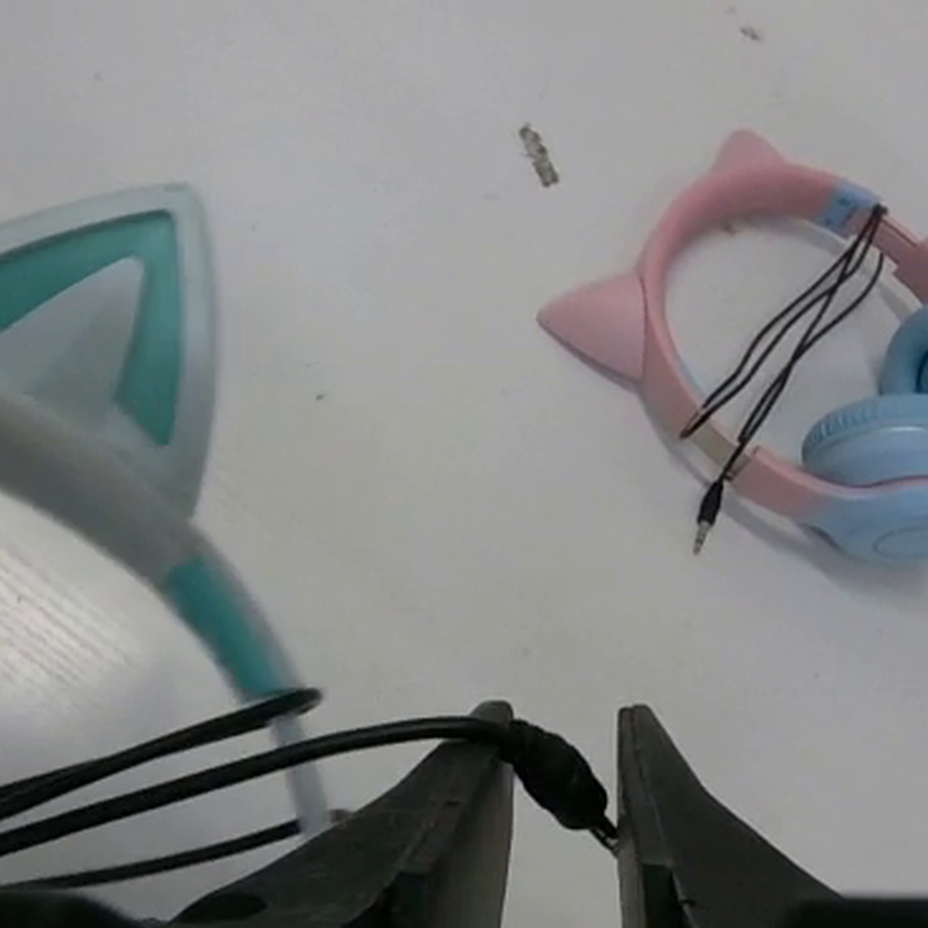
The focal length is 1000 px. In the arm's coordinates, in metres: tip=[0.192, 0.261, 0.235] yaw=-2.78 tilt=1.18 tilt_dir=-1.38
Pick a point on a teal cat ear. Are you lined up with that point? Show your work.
Teal cat ear: at (77, 304)
Spot straight below the gripper: (343, 815)
Error right in the image ≈ -0.073 m
Error up in the image ≈ 0.058 m
Image right, in the arm's axes = (cos(yaw), sin(yaw)) = (cos(-2.78), sin(-2.78)) = (-0.935, -0.354)
Image up, in the arm's axes = (-sin(yaw), cos(yaw)) = (0.354, -0.935)
Move = error right × image right + error up × image up = -0.073 × (-0.935, -0.354) + 0.058 × (0.354, -0.935) = (0.089, -0.028) m
Goal = tip + move = (0.192, 0.261) + (0.089, -0.028) = (0.281, 0.233) m
Length of the move = √(0.089² + (-0.028)²) = 0.093 m
Lined up (within 0.02 m)? 0.093 ≥ 0.02, so no
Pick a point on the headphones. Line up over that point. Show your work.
Headphones: at (901, 469)
Spot straight below the gripper: (343, 815)
Error right in the image ≈ 0.206 m
Error up in the image ≈ 0.141 m
Image right, in the arm's axes = (cos(yaw), sin(yaw)) = (cos(-2.78), sin(-2.78)) = (-0.935, -0.354)
Image up, in the arm's axes = (-sin(yaw), cos(yaw)) = (0.354, -0.935)
Move = error right × image right + error up × image up = 0.206 × (-0.935, -0.354) + 0.141 × (0.354, -0.935) = (-0.143, -0.205) m
Goal = tip + move = (0.192, 0.261) + (-0.143, -0.205) = (0.049, 0.056) m
Length of the move = √((-0.143)² + (-0.205)²) = 0.250 m
Lined up already (within 0.02 m)? 0.250 ≥ 0.02, so no
